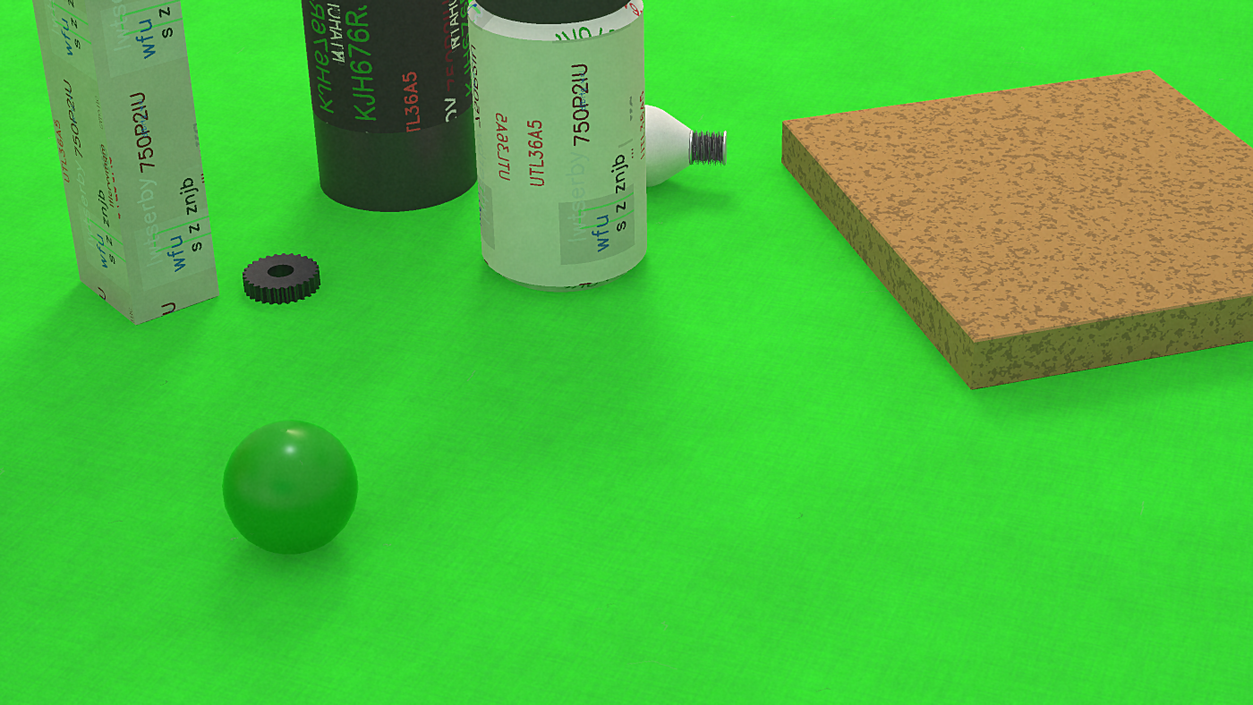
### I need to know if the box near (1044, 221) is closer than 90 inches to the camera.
yep

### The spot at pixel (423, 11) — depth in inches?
36.7

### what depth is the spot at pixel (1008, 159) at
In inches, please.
37.7

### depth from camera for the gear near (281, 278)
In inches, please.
35.7

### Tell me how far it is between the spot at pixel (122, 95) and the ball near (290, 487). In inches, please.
8.4

